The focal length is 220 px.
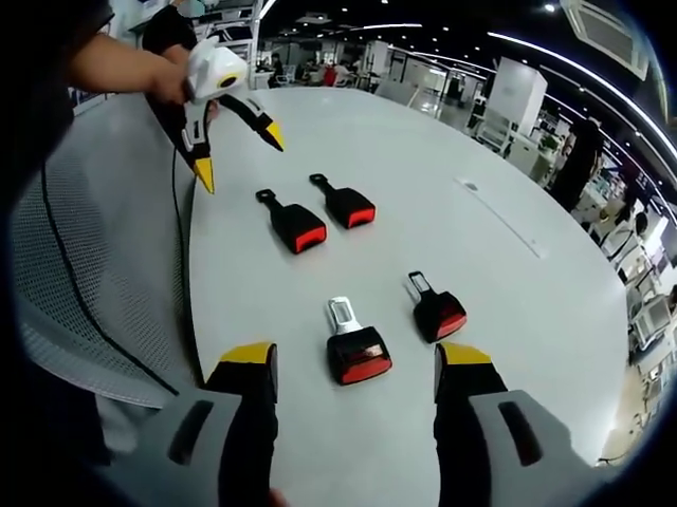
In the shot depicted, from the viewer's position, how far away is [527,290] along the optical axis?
0.31 m

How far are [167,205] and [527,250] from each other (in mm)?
726

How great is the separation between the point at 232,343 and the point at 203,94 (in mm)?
284

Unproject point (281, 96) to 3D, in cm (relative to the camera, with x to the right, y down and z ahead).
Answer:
(-37.5, -92.0, 105.2)

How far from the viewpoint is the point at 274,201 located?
349 millimetres

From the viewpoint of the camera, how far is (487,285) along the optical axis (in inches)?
11.88

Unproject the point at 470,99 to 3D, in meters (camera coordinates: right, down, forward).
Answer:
(2.631, -3.237, 3.383)

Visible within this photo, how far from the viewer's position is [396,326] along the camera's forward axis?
0.781 ft

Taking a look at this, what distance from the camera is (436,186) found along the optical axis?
19.77 inches

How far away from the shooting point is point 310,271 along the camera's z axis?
0.27m

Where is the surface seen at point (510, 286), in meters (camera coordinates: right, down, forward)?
(0.283, 0.059, 0.308)

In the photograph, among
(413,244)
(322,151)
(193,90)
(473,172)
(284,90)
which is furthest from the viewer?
(284,90)

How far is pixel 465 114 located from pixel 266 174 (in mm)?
4879

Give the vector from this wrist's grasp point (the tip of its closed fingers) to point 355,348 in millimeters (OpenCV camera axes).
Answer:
(5, 24, 63)

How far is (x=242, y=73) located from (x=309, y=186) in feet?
0.81

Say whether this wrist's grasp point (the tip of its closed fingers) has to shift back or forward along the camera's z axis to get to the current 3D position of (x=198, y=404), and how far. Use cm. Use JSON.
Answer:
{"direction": "back", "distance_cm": 7.6}

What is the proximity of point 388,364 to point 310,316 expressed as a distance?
97 mm

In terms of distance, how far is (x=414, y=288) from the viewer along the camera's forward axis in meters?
0.28

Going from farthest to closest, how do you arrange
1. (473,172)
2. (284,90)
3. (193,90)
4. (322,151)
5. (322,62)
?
(322,62), (284,90), (473,172), (322,151), (193,90)

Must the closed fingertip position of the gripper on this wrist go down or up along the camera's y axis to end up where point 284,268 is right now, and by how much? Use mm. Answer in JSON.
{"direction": "up", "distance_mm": 42}

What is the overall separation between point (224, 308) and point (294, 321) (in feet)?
0.27

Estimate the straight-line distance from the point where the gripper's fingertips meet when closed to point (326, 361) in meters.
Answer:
0.09

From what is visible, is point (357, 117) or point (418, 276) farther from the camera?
point (357, 117)

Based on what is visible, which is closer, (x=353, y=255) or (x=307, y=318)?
(x=307, y=318)

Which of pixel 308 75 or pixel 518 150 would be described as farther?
pixel 308 75

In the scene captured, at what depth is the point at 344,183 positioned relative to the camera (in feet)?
1.42

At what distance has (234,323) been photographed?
21.0 centimetres
